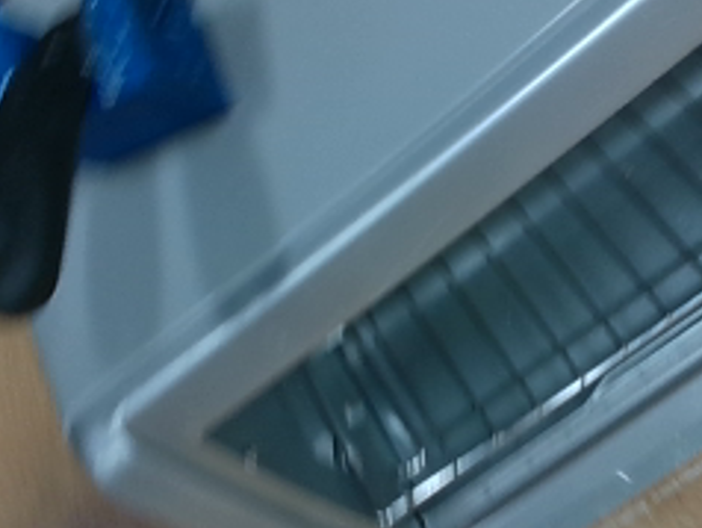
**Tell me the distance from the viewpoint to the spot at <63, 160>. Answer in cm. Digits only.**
20.3

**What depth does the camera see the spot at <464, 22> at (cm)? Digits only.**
23.3

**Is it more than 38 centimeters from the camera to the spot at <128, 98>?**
No

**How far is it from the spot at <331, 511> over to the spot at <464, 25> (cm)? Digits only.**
16.4

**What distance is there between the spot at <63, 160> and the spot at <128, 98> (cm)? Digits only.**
3.7

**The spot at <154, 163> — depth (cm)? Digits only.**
27.1

